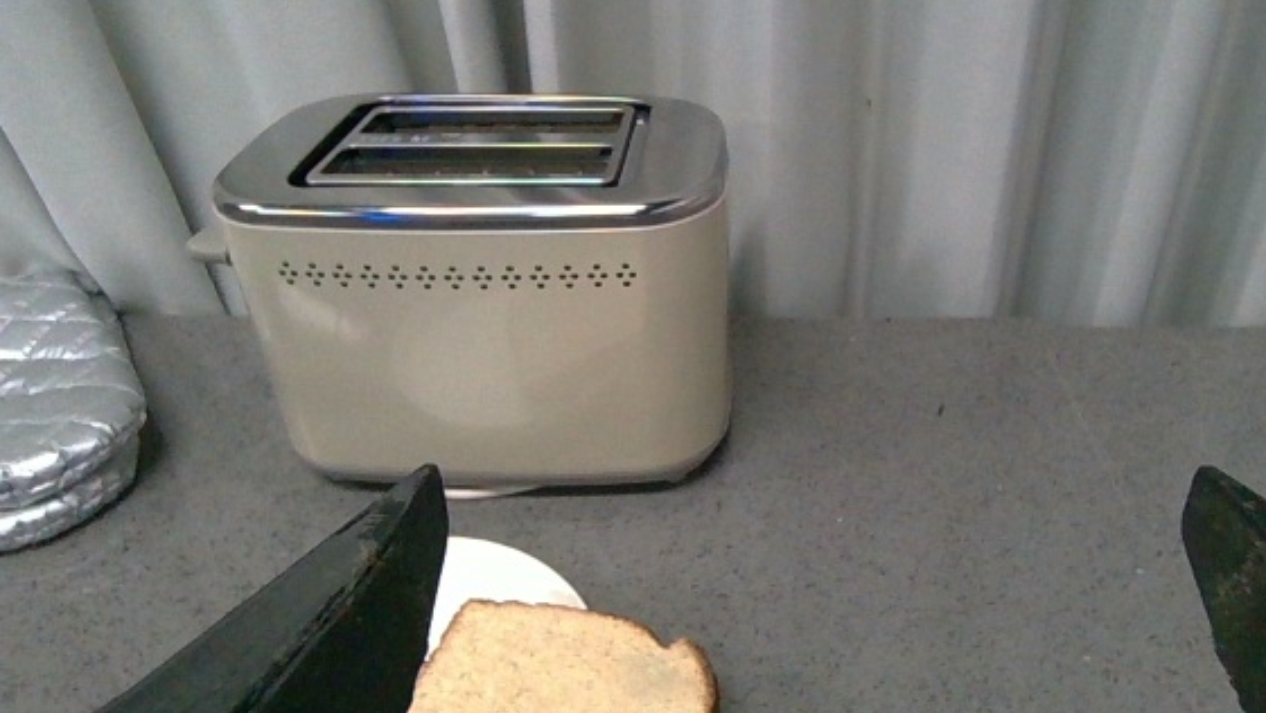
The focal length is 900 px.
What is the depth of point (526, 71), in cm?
61.7
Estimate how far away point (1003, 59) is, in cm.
56.7
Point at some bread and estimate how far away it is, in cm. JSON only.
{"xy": [549, 711], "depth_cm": 36.0}
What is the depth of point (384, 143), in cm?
46.8
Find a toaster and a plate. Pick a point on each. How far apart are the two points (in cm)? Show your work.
Toaster: pixel (484, 278), depth: about 42.0 cm
Plate: pixel (479, 569), depth: about 44.0 cm
Offset in the image plane: about 14.3 cm
Depth offset = 44.0 - 42.0 = 2.0 cm
Distance = sqrt(offset in the image plane^2 + depth offset^2) = sqrt(14.3^2 + 2.0^2) = 14.4 cm
